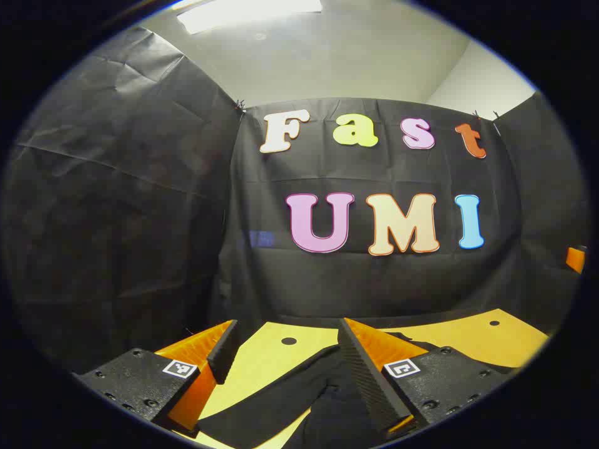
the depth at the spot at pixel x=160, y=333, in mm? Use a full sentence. The distance from the camera to the spot at pixel x=160, y=333 is 422 mm.
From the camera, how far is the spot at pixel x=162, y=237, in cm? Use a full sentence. The spot at pixel x=162, y=237 lies at roughly 51.5 cm from the camera.
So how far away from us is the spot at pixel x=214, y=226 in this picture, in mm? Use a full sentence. Along the camera's viewing axis, the spot at pixel x=214, y=226 is 848 mm out.
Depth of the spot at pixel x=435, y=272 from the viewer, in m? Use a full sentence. From the lens, the spot at pixel x=435, y=272 is about 0.685 m away.
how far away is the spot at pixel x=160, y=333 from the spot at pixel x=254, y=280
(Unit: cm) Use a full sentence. Measured point to point, the spot at pixel x=254, y=280 and the spot at pixel x=160, y=333 are 51.5 cm apart.
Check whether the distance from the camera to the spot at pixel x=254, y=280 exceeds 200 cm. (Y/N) N
